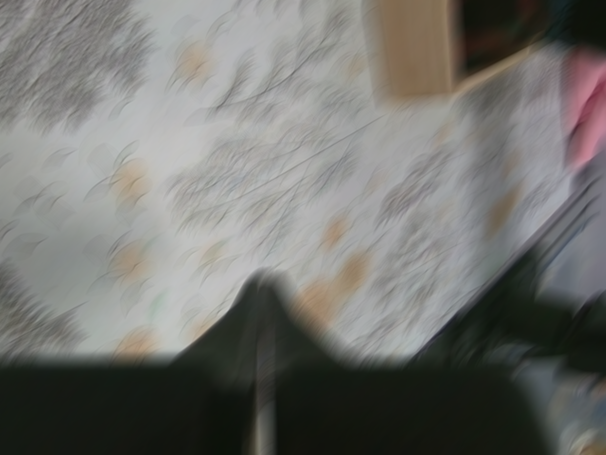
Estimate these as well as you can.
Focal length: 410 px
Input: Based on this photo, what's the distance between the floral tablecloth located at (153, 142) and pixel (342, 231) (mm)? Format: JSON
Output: {"answer_mm": 136}
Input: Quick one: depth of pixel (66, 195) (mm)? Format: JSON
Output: {"answer_mm": 154}
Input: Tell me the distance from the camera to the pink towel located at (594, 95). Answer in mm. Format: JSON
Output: {"answer_mm": 504}
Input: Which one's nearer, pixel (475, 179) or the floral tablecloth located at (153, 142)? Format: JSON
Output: {"answer": "floral tablecloth located at (153, 142)"}
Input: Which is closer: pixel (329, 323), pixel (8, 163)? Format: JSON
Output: {"answer": "pixel (8, 163)"}
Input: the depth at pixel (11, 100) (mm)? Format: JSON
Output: {"answer_mm": 137}
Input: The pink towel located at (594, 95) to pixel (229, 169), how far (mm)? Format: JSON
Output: {"answer_mm": 500}
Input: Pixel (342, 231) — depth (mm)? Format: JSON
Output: {"answer_mm": 268}
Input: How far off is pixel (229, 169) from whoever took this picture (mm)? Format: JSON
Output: {"answer_mm": 203}
